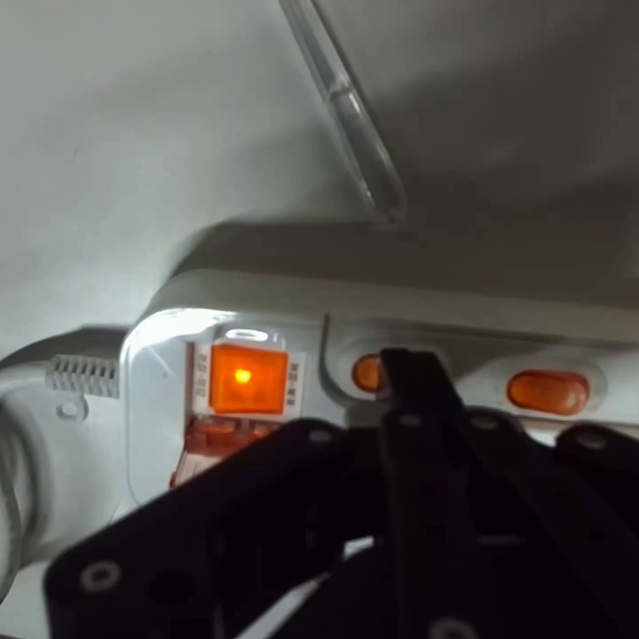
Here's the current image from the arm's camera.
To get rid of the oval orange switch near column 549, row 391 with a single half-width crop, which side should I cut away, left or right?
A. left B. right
B
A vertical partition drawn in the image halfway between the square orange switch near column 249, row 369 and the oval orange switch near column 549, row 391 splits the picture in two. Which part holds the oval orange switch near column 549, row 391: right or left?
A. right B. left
A
